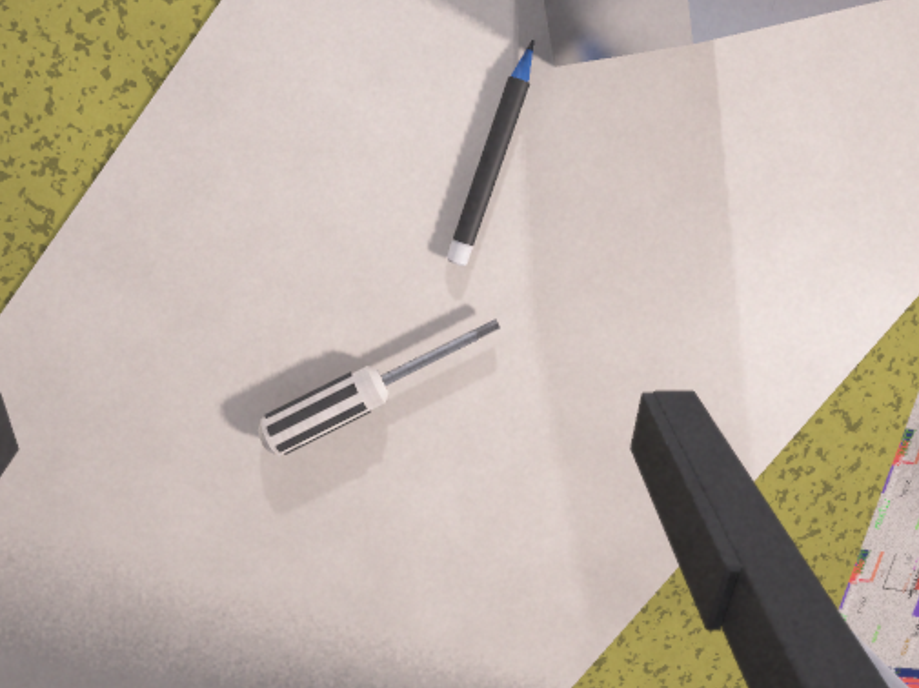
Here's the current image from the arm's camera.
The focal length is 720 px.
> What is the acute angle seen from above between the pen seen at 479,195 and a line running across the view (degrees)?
Approximately 71°.
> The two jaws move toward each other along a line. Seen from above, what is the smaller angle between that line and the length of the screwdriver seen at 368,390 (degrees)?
Approximately 26°.
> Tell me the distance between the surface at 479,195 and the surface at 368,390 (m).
Approximately 0.087 m.
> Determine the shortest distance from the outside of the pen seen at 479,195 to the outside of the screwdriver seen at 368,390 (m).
Approximately 0.025 m.
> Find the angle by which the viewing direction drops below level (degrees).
Approximately 68°.
